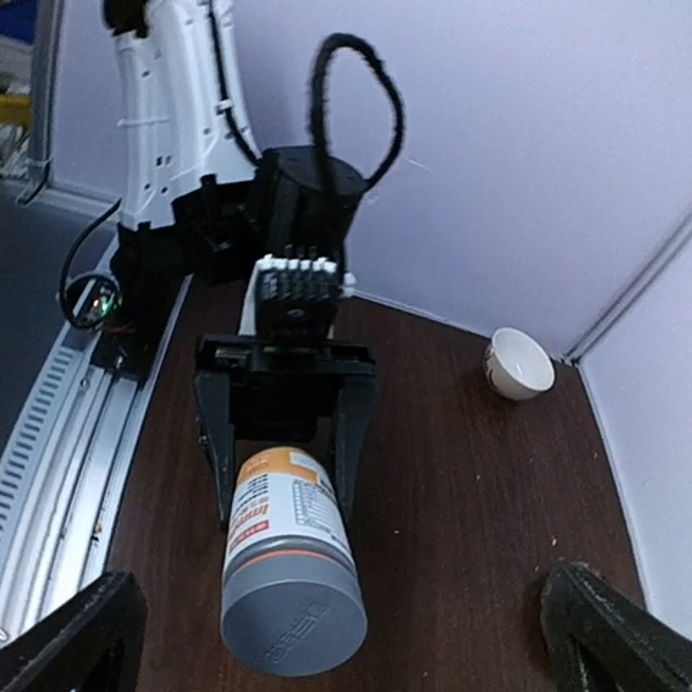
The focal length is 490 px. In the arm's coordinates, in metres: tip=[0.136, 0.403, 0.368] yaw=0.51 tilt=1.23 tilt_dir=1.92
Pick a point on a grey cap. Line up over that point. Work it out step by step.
Grey cap: at (293, 613)
Going straight down, the gripper lands at: (252, 650)
Gap right in the picture ≈ 0.010 m
Gap up in the picture ≈ 0.012 m
Picture right, in the arm's axes = (cos(yaw), sin(yaw)) = (cos(0.51), sin(0.51)) = (0.873, 0.488)
Picture up, in the arm's axes = (-sin(yaw), cos(yaw)) = (-0.488, 0.873)
Move = gap right × picture right + gap up × picture up = 0.010 × (0.873, 0.488) + 0.012 × (-0.488, 0.873) = (0.003, 0.015) m
Target = tip + move = (0.136, 0.403) + (0.003, 0.015) = (0.139, 0.418) m
Distance to move = √(0.003² + 0.015²) = 0.015 m
Already lined up (within 0.02 m)? 0.015 < 0.02, so yes
